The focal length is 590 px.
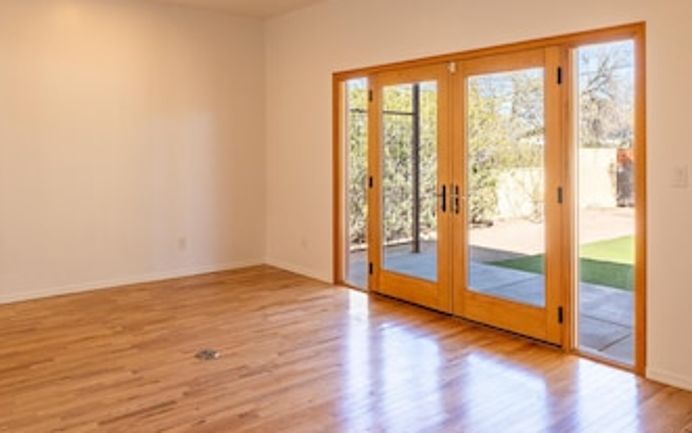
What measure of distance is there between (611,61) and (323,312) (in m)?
2.98

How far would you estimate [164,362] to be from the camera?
387 cm

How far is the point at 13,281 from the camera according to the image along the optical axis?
5.32 metres

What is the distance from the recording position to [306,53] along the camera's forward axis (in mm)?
6388

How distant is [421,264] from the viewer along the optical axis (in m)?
5.52

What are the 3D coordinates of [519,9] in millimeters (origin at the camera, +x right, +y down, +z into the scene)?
(1275, -1537, 4362)

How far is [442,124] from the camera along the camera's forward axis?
16.6 feet

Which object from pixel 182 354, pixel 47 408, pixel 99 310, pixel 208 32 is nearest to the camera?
pixel 47 408

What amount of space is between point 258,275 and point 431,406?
11.7 feet

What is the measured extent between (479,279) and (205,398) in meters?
2.55

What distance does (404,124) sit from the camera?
5.47 meters

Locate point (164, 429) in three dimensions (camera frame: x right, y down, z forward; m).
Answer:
(-0.93, 1.08, 2.97)

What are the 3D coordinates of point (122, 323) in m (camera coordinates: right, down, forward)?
(-1.83, 0.87, 4.71)

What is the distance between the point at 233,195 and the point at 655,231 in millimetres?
4487

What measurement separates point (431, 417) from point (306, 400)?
0.70 metres

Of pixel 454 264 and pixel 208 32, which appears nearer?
pixel 454 264

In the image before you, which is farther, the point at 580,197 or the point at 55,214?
the point at 55,214

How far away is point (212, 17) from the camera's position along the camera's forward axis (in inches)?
254

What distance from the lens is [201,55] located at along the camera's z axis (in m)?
6.41

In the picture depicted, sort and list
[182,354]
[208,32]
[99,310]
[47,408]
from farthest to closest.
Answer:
[208,32], [99,310], [182,354], [47,408]

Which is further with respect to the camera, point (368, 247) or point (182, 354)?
point (368, 247)

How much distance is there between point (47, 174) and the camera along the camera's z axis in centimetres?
544

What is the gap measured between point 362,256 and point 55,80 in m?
3.57
